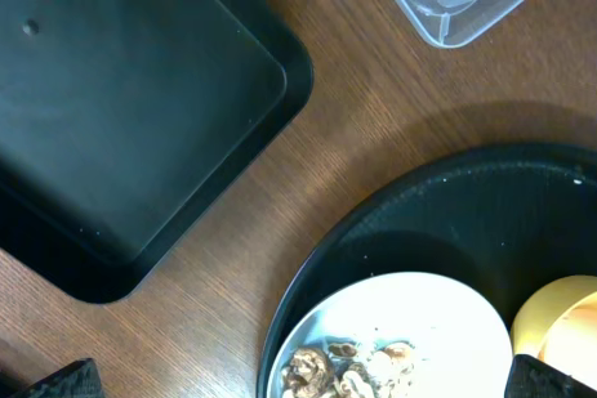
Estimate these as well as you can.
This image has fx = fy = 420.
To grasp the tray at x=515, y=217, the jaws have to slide right.
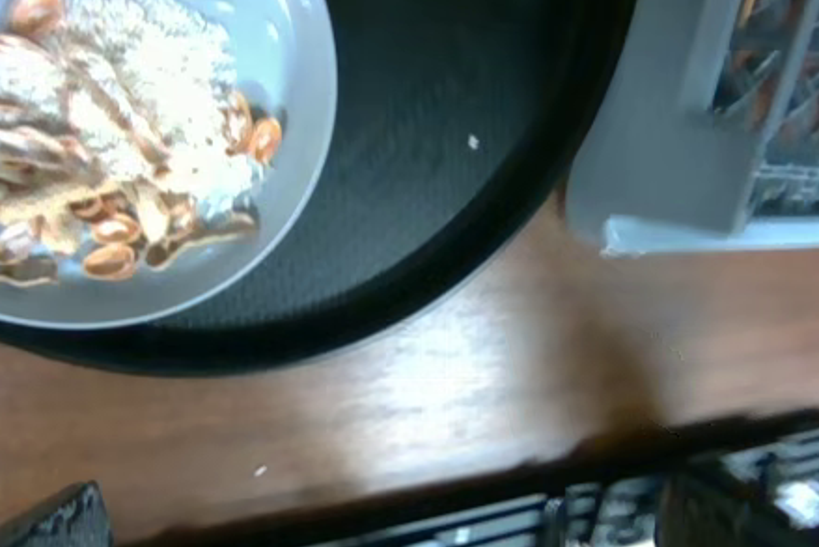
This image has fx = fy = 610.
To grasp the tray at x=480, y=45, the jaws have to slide right.
